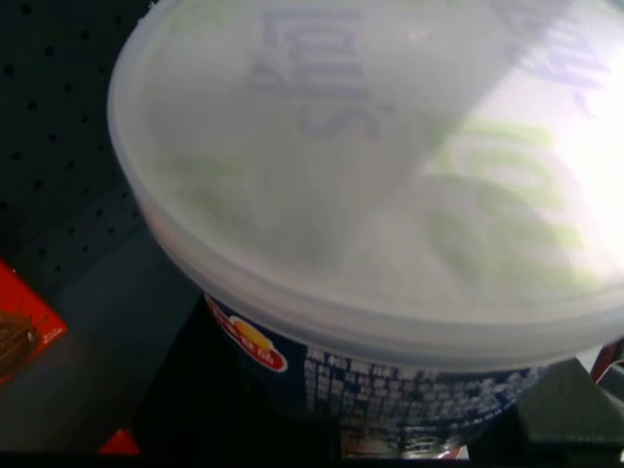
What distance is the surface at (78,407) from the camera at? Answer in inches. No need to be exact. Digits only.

11

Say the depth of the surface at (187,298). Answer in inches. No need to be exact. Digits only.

14

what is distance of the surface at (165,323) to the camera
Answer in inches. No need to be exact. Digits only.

13

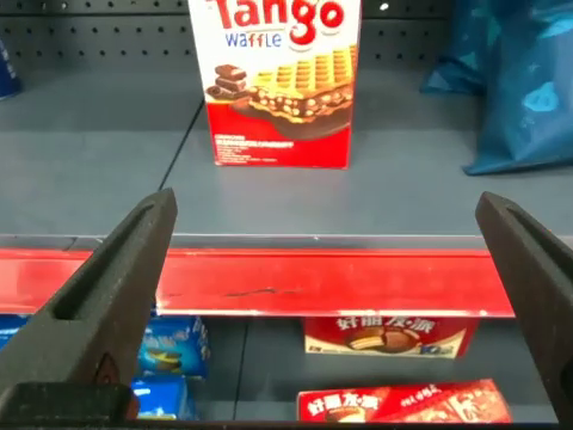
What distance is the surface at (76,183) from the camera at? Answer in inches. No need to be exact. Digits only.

11

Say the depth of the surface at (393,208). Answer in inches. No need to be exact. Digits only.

10

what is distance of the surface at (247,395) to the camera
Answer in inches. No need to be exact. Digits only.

23

